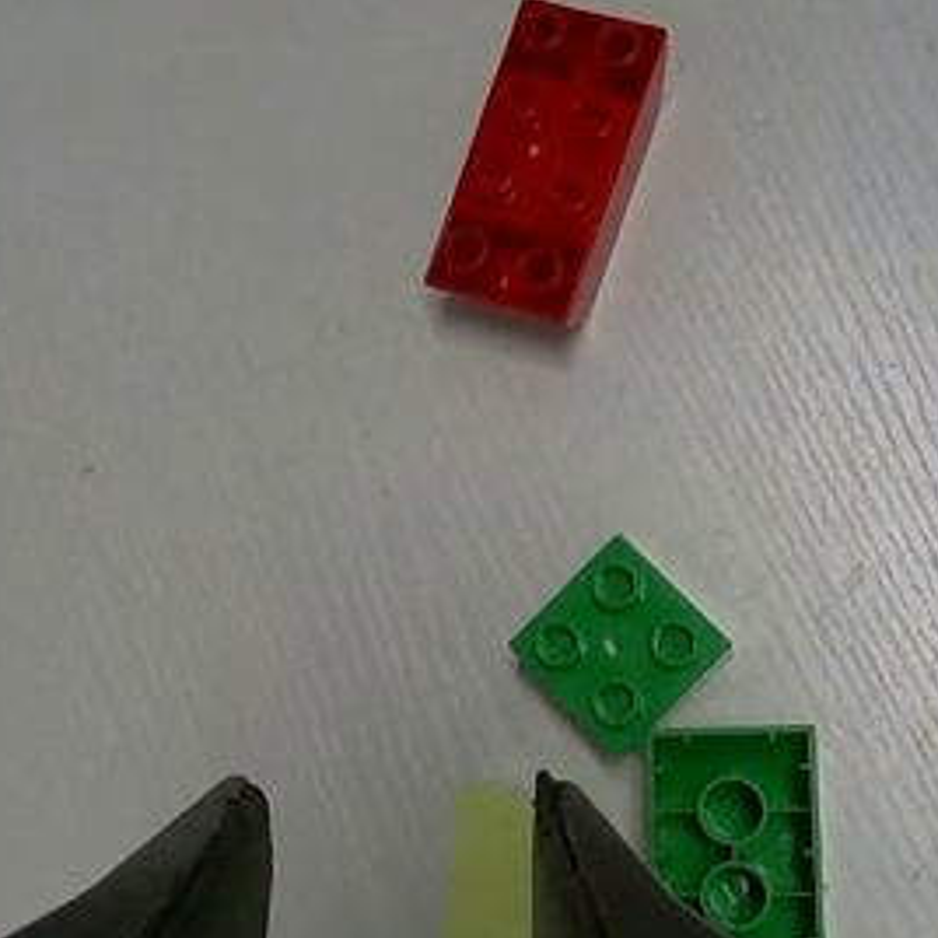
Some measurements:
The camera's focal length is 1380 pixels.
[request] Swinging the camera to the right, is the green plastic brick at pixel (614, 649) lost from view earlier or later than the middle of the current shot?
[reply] later
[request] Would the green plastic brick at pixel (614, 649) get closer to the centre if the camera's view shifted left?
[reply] no
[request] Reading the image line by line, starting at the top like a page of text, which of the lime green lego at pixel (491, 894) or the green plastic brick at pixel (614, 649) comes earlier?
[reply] the green plastic brick
